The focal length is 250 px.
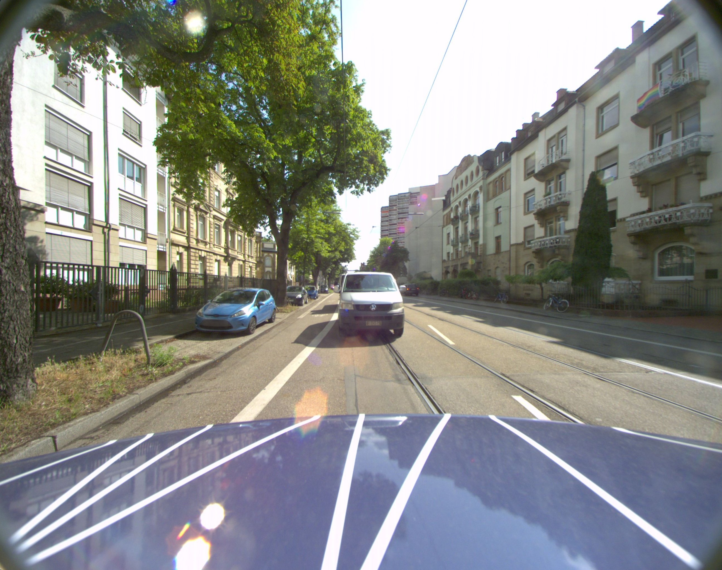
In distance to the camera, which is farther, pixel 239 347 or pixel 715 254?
pixel 715 254

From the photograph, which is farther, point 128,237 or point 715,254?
point 128,237

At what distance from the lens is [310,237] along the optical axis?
80.7 feet

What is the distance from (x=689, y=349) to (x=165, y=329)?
605 inches

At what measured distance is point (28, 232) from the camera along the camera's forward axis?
1102cm

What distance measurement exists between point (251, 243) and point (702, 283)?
41.7 m

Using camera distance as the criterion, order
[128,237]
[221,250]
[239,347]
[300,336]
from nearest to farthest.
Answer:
[239,347], [300,336], [128,237], [221,250]

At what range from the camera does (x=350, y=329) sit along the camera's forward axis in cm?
663

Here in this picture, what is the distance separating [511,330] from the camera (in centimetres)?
908

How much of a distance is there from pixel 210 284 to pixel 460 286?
23.1 m

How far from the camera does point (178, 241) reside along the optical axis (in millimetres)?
20968

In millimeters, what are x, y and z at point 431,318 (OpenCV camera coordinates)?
(3281, 1446, 12002)

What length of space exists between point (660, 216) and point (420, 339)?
1633 centimetres

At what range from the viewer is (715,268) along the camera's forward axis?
12229 millimetres

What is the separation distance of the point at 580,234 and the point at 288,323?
15.8 meters

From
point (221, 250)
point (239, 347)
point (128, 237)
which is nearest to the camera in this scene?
point (239, 347)

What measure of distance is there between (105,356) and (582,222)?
1990cm

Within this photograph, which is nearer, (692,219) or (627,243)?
(692,219)

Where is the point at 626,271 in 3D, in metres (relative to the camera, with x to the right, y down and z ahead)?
(17.18, -1.04, 16.48)

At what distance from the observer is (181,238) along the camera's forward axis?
70.0 ft

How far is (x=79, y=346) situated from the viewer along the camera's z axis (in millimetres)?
6180

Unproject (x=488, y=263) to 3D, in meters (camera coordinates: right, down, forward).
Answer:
(16.08, -3.11, 32.25)

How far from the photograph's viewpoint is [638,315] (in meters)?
11.4
